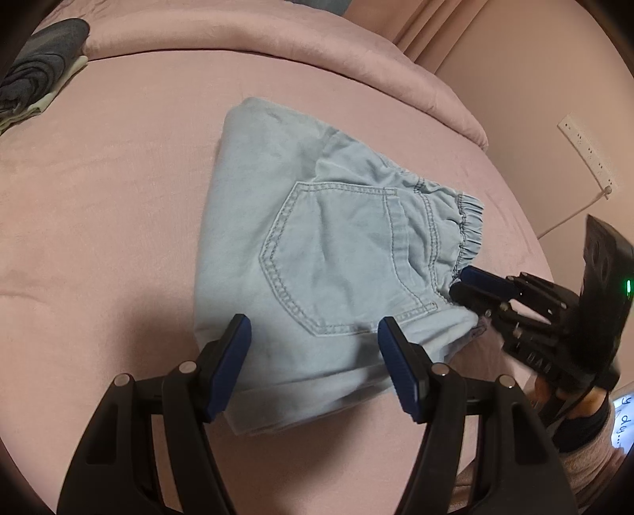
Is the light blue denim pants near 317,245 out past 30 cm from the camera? No.
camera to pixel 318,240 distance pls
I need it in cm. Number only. 16.7
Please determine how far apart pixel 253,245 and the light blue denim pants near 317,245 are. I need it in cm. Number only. 4.3
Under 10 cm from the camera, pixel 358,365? No.
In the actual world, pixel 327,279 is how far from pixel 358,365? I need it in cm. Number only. 5.8
